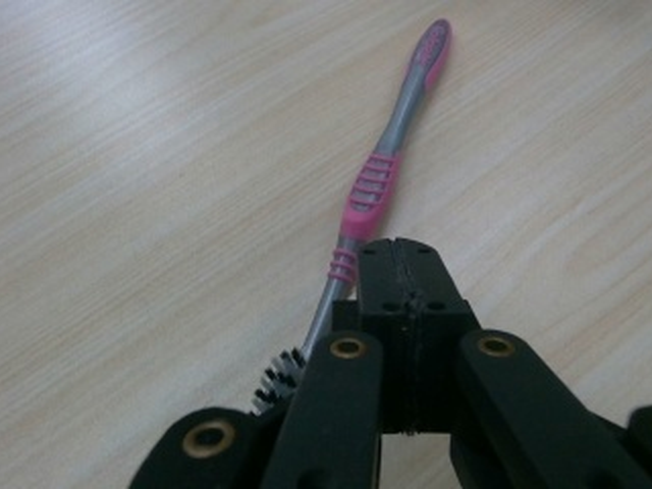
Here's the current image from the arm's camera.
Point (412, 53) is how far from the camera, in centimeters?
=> 18.3 centimeters
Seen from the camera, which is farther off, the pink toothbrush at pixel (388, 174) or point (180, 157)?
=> Point (180, 157)
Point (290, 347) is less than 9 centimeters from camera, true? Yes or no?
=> No
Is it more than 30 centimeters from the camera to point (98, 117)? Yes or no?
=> No
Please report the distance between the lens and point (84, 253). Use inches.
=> 6.7 inches
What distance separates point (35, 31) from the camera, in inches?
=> 9.7 inches
